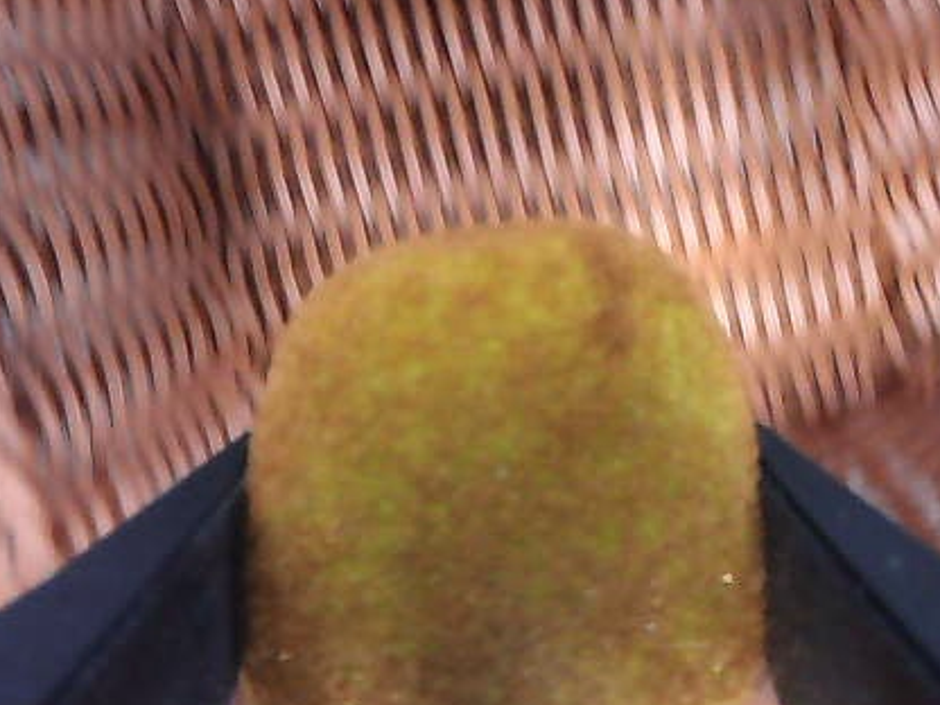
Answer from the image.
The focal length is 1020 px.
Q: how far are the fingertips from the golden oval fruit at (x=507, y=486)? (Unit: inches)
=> About 1 inch straight-line.
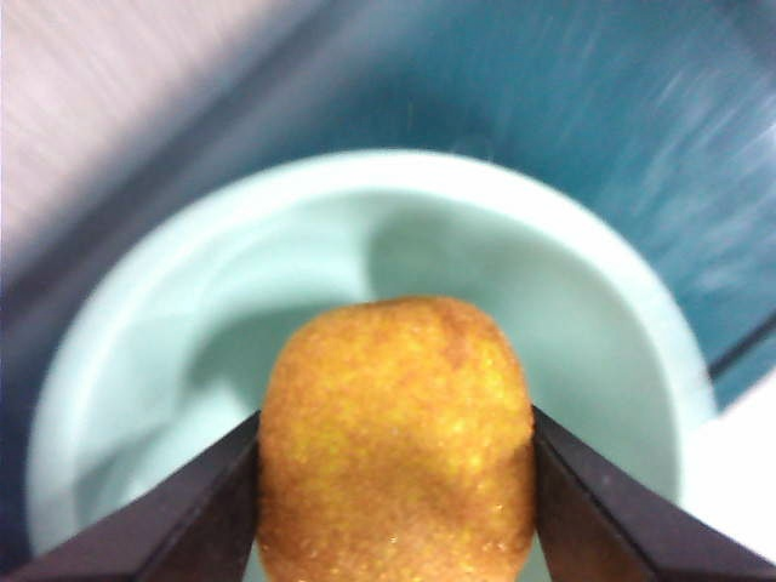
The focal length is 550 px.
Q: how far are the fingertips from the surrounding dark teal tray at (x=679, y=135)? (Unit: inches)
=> About 5 inches straight-line.
